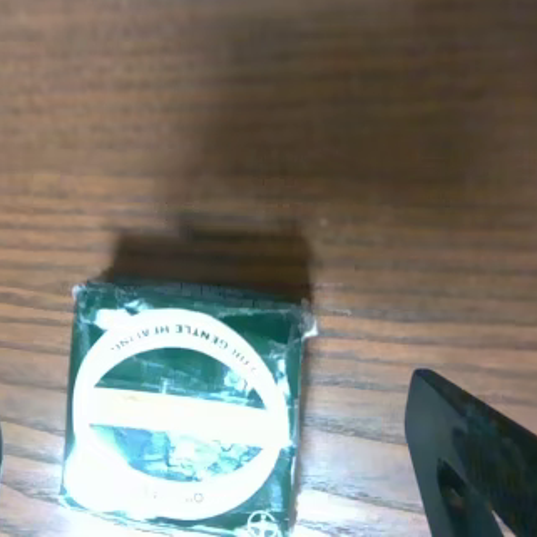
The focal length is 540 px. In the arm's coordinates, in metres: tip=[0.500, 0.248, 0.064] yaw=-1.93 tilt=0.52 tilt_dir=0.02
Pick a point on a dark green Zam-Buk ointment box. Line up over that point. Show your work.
Dark green Zam-Buk ointment box: pixel (184, 387)
Where the gripper would land: (218, 390)
Offset right in the image ≈ -0.008 m
Offset up in the image ≈ 0.000 m
Image right, in the arm's axes = (cos(yaw), sin(yaw)) = (cos(-1.93), sin(-1.93)) = (-0.352, -0.936)
Image up, in the arm's axes = (-sin(yaw), cos(yaw)) = (0.936, -0.352)
Move = offset right * image right + offset up * image up = -0.008 * (-0.352, -0.936) + 0.000 * (0.936, -0.352) = (0.003, 0.007) m
Target = tip + move = (0.500, 0.248) + (0.003, 0.007) = (0.503, 0.255) m
Length of the move = sqrt(0.003^2 + 0.007^2) = 0.008 m
Lined up before the move (within 0.02 m)? 0.008 < 0.02, so yes
